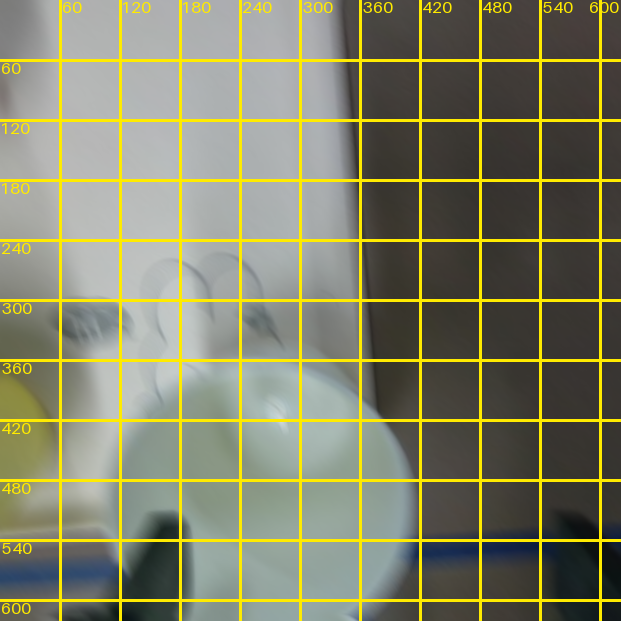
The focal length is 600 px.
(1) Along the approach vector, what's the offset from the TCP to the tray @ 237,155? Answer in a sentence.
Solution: Depth-wise, along the approach, the tray @ 237,155 lies in front of the fingers by 7.2cm.
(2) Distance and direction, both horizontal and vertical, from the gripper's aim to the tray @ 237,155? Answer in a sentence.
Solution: To face the tray @ 237,155 head-on, the hand should translate 4.7cm left and 10.8cm up.
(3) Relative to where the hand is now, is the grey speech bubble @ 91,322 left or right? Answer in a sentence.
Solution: Horizontally, the grey speech bubble @ 91,322 is offset from the gripper to the left.
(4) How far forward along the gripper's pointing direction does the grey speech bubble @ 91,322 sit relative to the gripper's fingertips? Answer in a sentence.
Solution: The remaining forward travel before the fingers are even with the grey speech bubble @ 91,322 is 7.3cm.
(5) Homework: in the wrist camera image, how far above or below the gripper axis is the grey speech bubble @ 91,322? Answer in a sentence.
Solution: The vertical component of the grey speech bubble @ 91,322's offset from the gripper axis, in the wrist image, is 4.6cm up.
